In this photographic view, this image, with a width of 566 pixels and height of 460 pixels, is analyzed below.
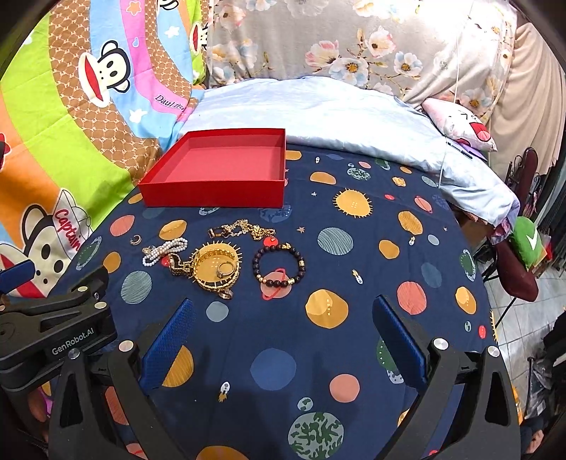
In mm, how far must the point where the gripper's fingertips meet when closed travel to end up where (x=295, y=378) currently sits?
105

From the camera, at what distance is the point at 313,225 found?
312mm

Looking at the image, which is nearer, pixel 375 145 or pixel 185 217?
pixel 185 217

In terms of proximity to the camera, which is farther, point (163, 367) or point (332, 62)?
point (332, 62)

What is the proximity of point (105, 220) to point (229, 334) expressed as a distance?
0.316m

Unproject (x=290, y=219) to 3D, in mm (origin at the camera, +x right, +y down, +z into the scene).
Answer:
(9, -27, 317)

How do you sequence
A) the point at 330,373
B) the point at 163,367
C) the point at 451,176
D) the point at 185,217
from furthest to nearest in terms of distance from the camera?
the point at 451,176 → the point at 185,217 → the point at 330,373 → the point at 163,367

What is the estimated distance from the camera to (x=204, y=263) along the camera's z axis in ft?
0.854

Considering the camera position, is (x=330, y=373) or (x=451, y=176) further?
(x=451, y=176)

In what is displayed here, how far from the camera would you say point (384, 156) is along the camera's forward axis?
489mm

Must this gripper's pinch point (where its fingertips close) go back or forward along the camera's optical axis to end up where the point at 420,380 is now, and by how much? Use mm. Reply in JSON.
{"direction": "back", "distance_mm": 75}

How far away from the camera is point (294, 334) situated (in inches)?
8.12

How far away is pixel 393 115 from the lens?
80.6cm

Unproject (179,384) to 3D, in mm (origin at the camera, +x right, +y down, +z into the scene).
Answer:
(-100, 140, 157)

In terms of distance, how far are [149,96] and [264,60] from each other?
76.9 cm

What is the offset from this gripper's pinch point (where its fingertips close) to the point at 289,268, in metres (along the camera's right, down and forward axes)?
(0.005, -0.001, 0.134)

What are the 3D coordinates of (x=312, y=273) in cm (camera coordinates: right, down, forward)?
(3.4, 4.2, 25.9)

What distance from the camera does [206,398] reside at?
153 millimetres

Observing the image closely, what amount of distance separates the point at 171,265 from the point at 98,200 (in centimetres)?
24.0

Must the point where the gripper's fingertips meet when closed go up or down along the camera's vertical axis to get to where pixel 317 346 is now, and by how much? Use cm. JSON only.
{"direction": "down", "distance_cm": 7.1}

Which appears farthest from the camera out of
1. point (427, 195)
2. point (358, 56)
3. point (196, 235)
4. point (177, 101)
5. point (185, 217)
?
point (358, 56)

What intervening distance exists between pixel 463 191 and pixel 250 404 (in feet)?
2.316

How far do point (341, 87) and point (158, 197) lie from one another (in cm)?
109.4

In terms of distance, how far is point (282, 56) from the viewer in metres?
0.889

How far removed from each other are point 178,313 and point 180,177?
1.232 feet

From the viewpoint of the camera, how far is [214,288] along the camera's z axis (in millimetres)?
231

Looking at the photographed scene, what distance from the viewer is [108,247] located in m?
0.259
